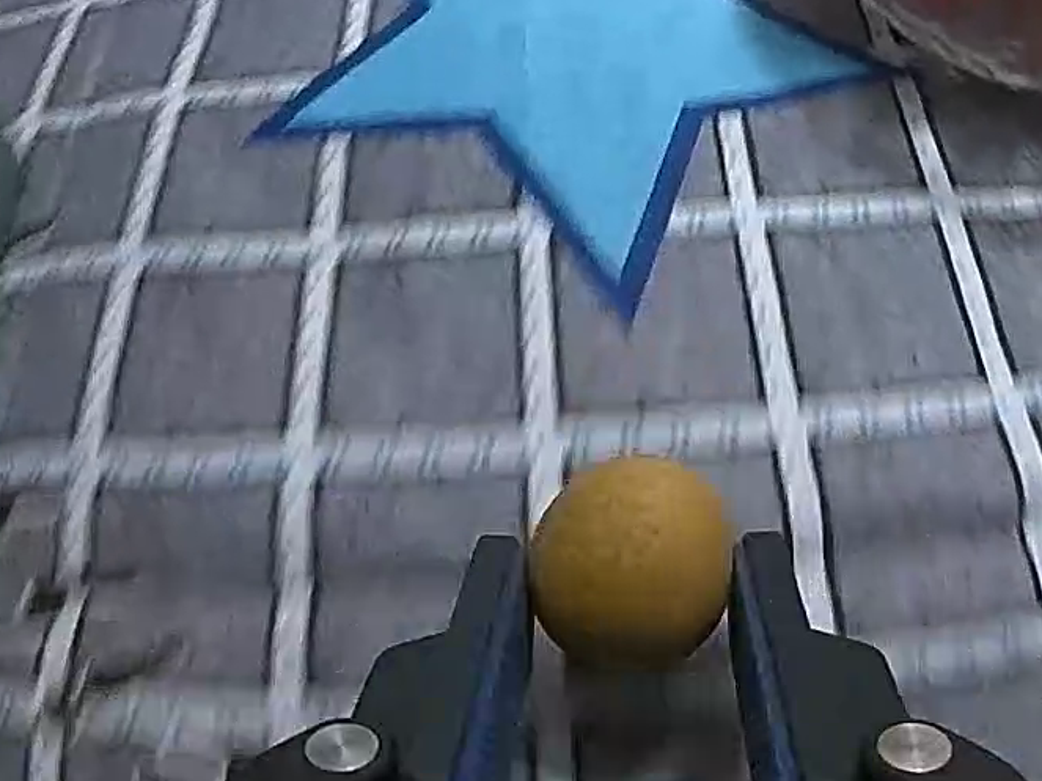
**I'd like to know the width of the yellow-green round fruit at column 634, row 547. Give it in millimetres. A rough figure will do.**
24mm

